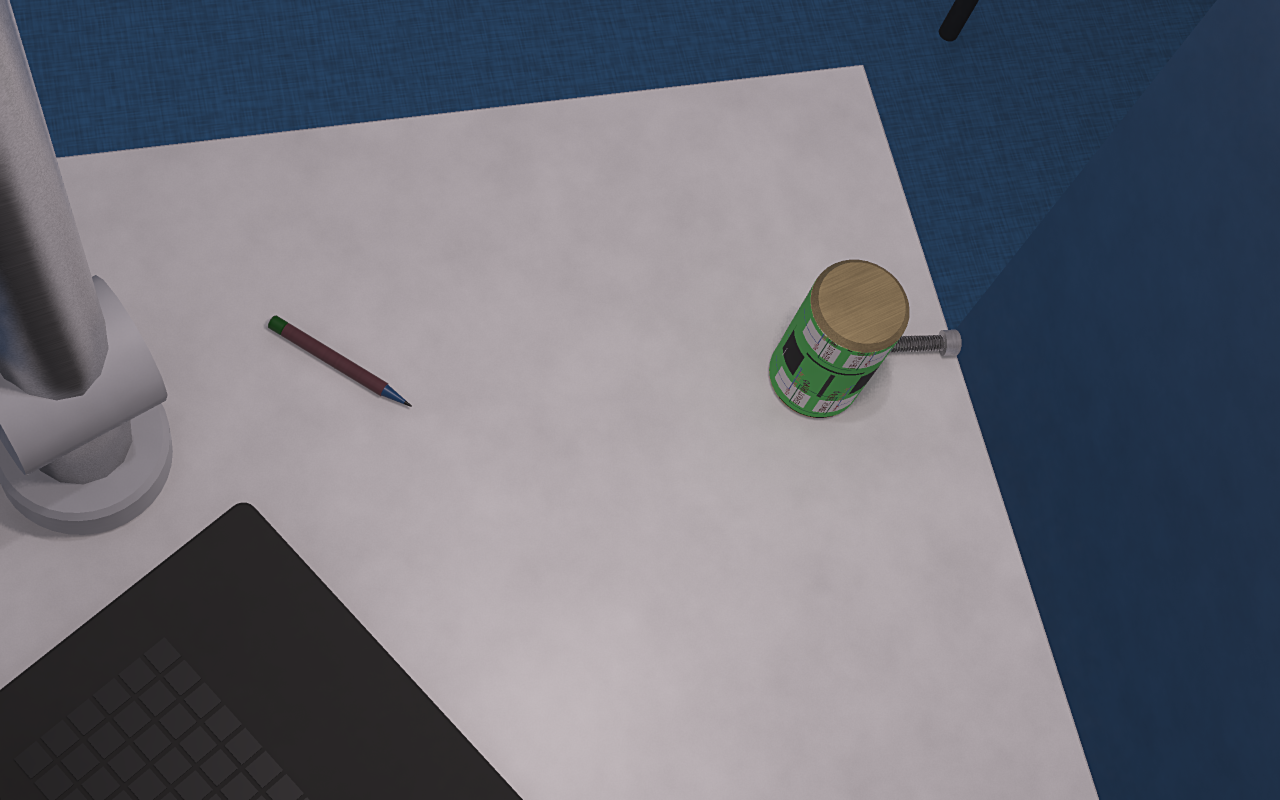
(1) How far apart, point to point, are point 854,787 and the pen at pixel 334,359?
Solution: 442 millimetres
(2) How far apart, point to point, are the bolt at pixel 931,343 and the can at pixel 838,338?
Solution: 155 millimetres
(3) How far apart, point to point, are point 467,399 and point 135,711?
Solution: 296 millimetres
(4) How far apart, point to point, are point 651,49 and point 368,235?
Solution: 1259 millimetres
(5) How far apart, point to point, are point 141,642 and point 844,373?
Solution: 476 millimetres
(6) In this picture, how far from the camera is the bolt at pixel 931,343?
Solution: 1281 millimetres
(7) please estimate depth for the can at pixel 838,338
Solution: 1149 millimetres
